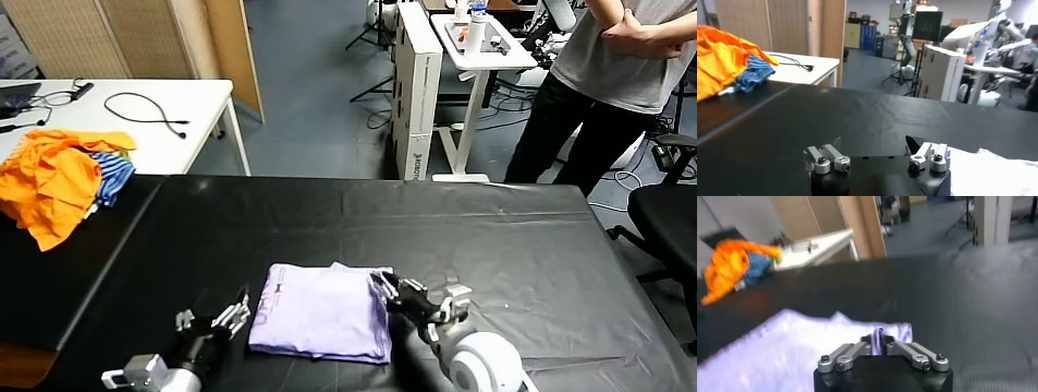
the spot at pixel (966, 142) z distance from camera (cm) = 39.6
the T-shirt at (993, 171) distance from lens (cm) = 29.1
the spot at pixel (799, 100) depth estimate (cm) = 52.4
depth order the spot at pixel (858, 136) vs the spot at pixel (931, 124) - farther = spot at pixel (931, 124)
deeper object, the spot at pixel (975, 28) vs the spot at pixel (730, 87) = spot at pixel (975, 28)
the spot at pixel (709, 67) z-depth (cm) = 49.4
